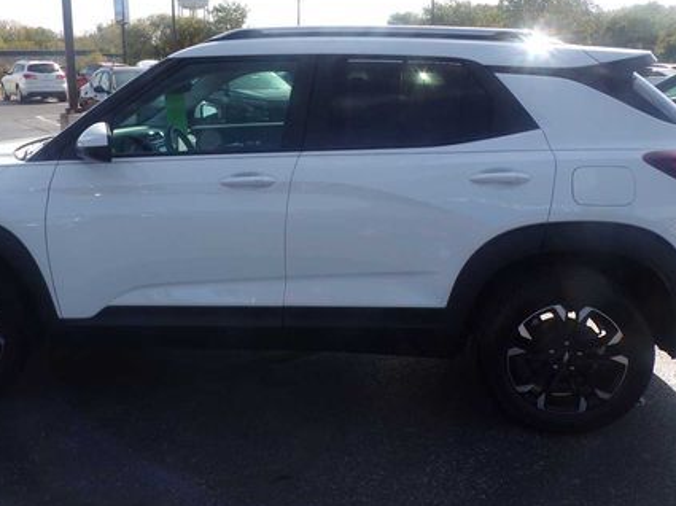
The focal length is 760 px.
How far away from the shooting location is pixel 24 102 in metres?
30.3

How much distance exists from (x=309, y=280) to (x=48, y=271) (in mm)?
1225

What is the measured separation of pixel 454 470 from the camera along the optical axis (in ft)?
10.8

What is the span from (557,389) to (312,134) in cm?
159

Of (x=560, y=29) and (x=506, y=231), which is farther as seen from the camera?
(x=560, y=29)

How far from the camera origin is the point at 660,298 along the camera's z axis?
3494 mm

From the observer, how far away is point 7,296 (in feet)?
11.7

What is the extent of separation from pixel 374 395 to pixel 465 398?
1.51 ft

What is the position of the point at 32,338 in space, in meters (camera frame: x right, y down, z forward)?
(-1.50, 0.42, 3.69)

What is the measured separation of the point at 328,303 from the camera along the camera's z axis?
3.47m

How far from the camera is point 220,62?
3.48 m

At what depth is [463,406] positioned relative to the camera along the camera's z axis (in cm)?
386

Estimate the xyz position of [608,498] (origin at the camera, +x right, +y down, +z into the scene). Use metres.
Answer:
(1.05, 0.96, 3.10)

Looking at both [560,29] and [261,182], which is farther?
[560,29]

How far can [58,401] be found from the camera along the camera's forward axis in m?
3.80

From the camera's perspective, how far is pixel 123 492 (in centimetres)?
306

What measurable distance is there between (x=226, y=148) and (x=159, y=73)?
0.48 meters

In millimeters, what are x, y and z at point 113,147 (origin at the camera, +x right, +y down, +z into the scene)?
(-1039, -489, 3444)

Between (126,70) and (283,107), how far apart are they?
1623cm

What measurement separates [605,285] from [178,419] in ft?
6.74
